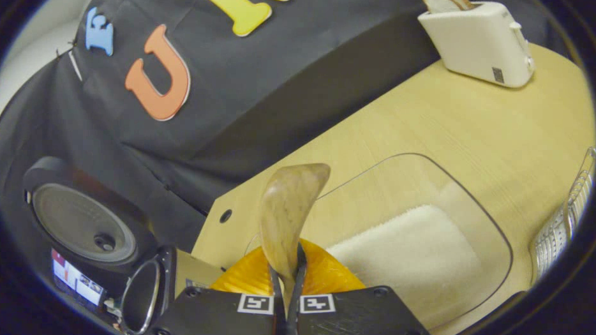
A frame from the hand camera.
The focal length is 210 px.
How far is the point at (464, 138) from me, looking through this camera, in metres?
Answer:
0.250
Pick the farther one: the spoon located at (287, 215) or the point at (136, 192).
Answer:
point at (136, 192)
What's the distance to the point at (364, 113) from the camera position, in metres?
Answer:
0.489
